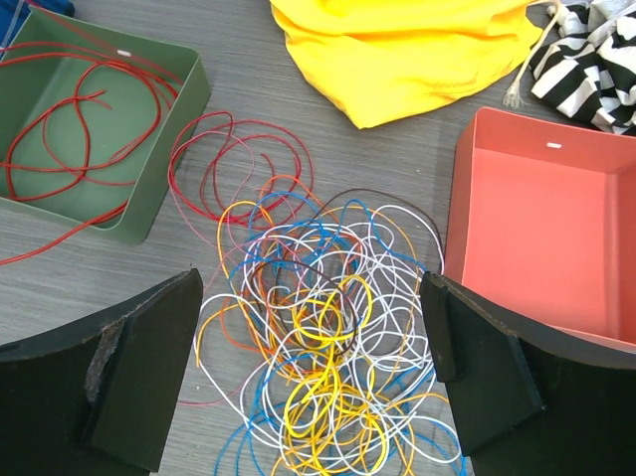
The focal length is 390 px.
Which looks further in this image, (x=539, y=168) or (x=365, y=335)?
(x=539, y=168)

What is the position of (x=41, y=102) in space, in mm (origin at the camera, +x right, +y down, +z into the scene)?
(-309, -151, 431)

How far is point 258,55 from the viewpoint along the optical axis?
0.459 m

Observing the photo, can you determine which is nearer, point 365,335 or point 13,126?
point 365,335

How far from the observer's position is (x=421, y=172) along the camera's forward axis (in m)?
0.423

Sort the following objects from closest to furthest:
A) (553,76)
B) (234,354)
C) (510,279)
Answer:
1. (234,354)
2. (510,279)
3. (553,76)

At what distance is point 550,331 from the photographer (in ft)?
0.294

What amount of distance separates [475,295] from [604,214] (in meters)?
0.397

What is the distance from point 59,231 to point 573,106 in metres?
0.560

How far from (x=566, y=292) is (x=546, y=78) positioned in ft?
0.775

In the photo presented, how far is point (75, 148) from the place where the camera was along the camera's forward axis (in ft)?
1.374

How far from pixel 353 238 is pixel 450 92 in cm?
19.2

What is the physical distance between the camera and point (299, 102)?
0.443 m

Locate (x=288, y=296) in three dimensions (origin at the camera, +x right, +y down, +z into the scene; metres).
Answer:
(-0.029, 0.056, 0.375)

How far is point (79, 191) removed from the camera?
0.405 m

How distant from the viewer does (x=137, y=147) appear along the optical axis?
42.1 centimetres

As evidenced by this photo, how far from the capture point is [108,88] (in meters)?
0.439

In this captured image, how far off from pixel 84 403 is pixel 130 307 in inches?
1.21

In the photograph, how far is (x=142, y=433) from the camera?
102 millimetres

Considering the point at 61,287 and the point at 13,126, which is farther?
the point at 13,126

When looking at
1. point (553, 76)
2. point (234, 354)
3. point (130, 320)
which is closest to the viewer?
point (130, 320)

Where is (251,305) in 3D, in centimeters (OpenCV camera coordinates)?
(-6.0, 6.0, 34.9)

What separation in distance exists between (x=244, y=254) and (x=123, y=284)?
0.121 m
